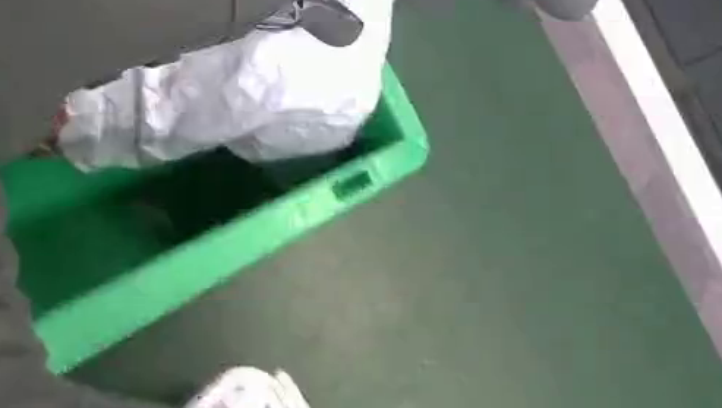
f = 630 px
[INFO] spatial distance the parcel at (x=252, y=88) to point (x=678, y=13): 2476mm
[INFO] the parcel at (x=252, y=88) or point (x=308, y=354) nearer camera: the parcel at (x=252, y=88)
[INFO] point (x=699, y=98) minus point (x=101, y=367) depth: 2004mm
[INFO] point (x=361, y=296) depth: 407mm
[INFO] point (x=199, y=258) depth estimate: 222mm
